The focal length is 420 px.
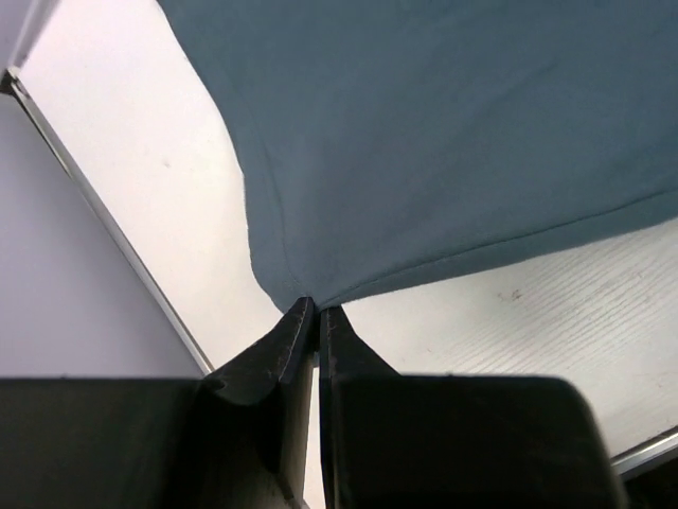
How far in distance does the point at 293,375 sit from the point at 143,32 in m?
0.463

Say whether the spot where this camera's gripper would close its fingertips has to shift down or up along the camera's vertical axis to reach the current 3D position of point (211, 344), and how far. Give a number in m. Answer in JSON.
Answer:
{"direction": "down", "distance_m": 0.069}

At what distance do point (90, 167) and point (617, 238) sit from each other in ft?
1.696

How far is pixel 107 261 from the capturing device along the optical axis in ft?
1.599

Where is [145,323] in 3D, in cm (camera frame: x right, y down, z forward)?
(-21.5, 7.1, 46.9)

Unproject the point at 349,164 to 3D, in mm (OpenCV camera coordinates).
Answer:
(11, -72, 308)

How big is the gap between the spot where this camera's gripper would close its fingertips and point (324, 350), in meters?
0.052

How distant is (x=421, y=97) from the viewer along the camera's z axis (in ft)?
0.950

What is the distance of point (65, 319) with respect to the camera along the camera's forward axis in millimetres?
414

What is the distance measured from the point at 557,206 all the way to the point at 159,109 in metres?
0.379

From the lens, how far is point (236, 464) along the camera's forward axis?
0.046 metres

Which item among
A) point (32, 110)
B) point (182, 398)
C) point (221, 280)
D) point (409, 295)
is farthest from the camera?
point (32, 110)

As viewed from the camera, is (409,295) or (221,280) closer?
(409,295)

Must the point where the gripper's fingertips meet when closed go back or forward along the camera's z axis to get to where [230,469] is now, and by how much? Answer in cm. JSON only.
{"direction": "back", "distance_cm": 10.6}

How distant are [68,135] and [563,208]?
514 millimetres

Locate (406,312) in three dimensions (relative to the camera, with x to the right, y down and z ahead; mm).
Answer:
(60, 43, 349)

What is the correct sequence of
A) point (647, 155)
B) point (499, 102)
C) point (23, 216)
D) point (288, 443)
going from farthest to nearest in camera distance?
point (23, 216) > point (499, 102) > point (647, 155) > point (288, 443)

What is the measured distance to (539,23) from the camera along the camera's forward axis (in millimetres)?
260

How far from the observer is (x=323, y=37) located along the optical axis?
327 millimetres

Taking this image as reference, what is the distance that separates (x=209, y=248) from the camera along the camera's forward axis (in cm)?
41.7

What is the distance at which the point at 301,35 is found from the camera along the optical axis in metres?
0.336

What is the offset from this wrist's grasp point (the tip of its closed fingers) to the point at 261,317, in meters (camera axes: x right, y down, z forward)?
(-0.066, 0.038, 0.254)

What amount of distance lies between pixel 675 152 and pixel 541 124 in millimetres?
71

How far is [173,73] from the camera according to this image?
410mm

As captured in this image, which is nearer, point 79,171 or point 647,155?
point 647,155

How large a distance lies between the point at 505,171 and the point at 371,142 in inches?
3.78

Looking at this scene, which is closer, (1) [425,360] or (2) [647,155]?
(2) [647,155]
